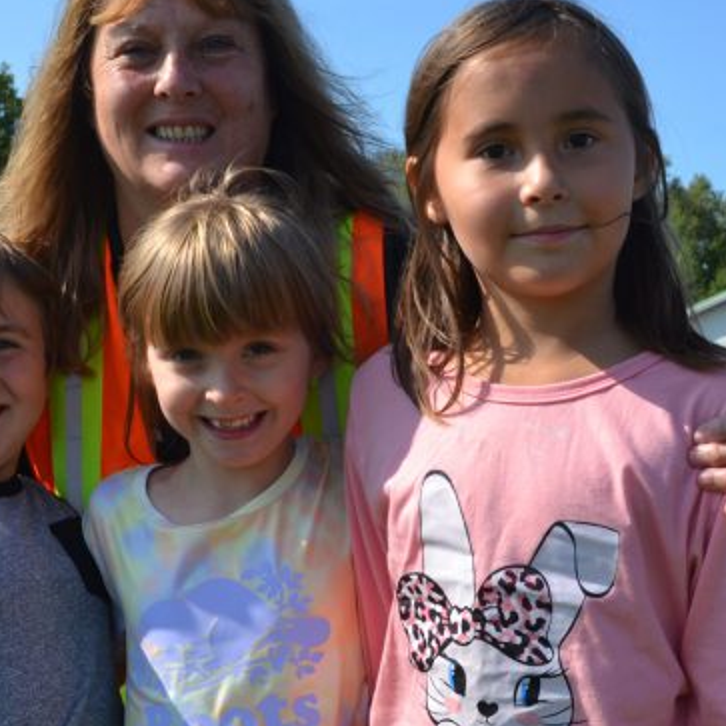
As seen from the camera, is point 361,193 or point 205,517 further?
point 361,193

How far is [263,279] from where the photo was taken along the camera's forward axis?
2139 millimetres

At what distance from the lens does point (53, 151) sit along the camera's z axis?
2.80m

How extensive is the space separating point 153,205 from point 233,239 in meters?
0.57

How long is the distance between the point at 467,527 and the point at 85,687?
2.26 feet

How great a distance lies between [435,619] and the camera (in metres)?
1.95

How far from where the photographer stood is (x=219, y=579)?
2088mm

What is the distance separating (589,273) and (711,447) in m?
0.34

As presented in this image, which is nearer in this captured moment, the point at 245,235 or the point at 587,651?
the point at 587,651

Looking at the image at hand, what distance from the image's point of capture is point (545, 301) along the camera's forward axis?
206 cm

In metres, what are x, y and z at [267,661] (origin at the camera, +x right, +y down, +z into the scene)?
(-0.15, 0.46, 2.03)

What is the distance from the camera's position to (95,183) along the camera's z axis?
9.31 ft

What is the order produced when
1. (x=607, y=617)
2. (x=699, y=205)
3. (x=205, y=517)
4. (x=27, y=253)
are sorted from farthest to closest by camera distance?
(x=699, y=205)
(x=27, y=253)
(x=205, y=517)
(x=607, y=617)

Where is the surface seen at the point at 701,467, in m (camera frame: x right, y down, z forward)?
(0.46, 0.14, 1.78)

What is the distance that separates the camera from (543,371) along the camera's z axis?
2.03 m

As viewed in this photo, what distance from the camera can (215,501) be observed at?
218 centimetres

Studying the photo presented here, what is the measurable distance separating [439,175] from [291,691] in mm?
847

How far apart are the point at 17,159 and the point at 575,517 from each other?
5.37 ft

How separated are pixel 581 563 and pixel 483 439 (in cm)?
25

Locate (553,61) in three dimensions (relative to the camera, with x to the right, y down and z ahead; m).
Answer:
(0.29, -0.46, 1.98)

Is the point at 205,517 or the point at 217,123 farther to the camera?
the point at 217,123

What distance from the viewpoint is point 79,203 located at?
2.80 m

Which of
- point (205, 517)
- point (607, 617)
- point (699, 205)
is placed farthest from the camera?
point (699, 205)
